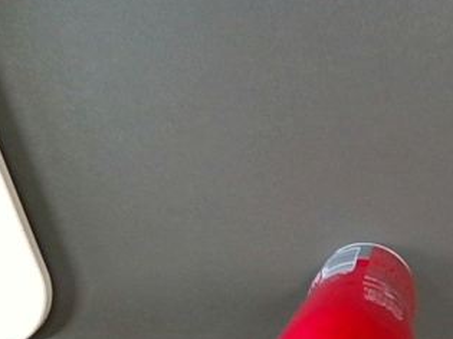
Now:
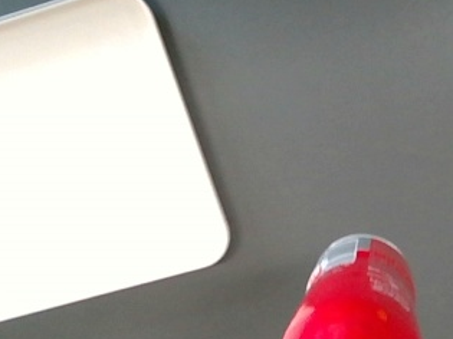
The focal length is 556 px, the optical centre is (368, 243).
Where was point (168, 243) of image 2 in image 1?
out of view
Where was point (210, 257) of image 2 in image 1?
[19, 325]
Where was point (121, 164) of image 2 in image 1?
out of view
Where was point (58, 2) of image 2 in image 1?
out of view
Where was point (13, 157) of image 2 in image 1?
out of view
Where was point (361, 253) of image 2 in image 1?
moved
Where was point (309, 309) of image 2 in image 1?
moved
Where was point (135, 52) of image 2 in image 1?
out of view
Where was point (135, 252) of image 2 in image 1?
out of view
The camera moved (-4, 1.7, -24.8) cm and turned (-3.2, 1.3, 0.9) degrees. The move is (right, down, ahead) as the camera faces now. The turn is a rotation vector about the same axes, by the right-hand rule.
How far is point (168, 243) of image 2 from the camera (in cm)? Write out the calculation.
In image 1: out of view, so can't triangulate
Depth ≈ 53.7 cm
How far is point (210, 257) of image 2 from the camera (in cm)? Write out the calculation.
In image 1: (19, 325)
Lens distortion: too large to triangulate
Depth ≈ 54.0 cm
